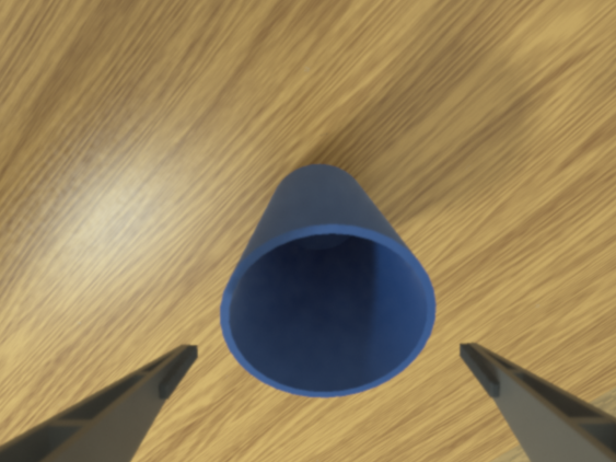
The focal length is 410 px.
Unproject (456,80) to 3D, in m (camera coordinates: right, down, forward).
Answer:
(0.071, -0.072, 0.193)

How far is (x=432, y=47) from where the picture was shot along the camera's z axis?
7.33 inches

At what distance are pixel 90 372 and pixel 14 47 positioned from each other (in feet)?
0.635

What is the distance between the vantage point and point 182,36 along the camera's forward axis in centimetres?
18.4

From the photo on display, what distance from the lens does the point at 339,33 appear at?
0.183 metres

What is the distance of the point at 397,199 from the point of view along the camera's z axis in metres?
0.220

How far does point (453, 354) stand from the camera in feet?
0.890

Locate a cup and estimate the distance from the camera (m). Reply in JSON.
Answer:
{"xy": [326, 291], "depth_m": 0.200}

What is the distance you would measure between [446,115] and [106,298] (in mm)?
215

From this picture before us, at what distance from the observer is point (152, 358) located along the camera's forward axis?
10.57 inches

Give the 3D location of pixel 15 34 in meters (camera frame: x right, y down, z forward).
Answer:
(-0.126, -0.085, 0.183)

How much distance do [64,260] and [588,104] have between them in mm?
287

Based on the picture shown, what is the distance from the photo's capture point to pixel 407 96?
19.6cm

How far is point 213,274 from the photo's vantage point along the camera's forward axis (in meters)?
0.240

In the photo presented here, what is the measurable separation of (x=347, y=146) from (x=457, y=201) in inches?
2.71
